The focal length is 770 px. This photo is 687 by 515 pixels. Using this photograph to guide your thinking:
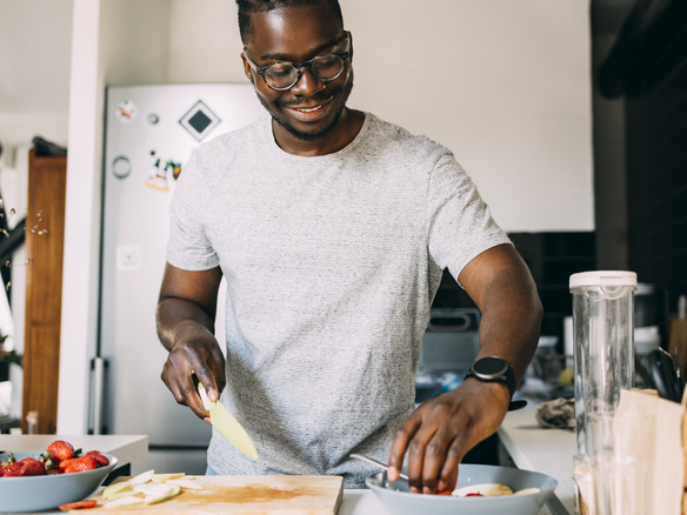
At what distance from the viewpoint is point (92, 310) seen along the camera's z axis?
2.85m

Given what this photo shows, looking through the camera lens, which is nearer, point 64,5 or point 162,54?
point 162,54

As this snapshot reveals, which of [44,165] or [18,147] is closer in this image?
[44,165]

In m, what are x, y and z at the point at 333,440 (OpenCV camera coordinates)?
(-0.02, 0.30, 1.25)

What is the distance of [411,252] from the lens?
127 cm

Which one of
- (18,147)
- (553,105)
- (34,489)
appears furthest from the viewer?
(18,147)

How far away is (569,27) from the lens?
11.4 feet

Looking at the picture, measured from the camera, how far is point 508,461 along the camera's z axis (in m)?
2.31

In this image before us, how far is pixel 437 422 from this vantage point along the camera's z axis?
845 millimetres

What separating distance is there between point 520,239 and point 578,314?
8.14 feet

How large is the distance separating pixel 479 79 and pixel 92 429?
2206 mm

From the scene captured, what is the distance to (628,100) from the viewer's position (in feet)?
12.2

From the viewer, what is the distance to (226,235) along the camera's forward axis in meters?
1.32

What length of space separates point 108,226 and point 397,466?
7.48ft

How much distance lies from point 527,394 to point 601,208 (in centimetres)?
130

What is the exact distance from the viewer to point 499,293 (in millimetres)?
1117

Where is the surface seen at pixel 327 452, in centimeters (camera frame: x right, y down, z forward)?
(-3, 32, 126)

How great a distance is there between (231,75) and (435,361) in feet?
5.23

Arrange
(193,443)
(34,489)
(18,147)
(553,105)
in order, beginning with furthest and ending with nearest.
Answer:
(18,147), (553,105), (193,443), (34,489)

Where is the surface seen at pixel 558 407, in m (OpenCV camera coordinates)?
(0.62, 0.43, 2.17)

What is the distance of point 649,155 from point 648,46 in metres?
0.59

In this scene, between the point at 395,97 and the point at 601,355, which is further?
the point at 395,97

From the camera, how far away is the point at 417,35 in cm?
354
